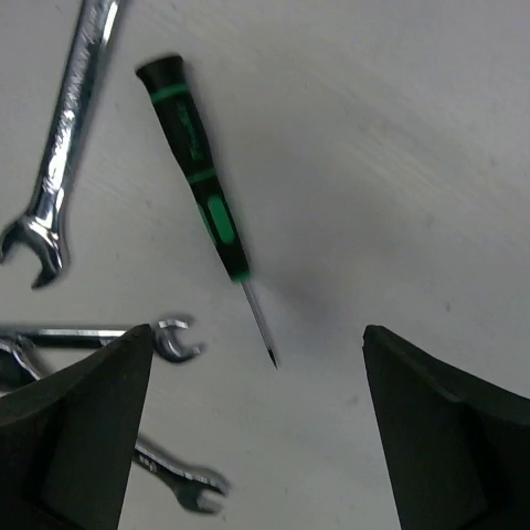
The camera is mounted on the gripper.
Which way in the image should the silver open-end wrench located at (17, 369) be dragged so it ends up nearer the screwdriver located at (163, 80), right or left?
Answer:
right
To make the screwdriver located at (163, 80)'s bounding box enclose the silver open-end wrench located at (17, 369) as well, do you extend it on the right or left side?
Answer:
left
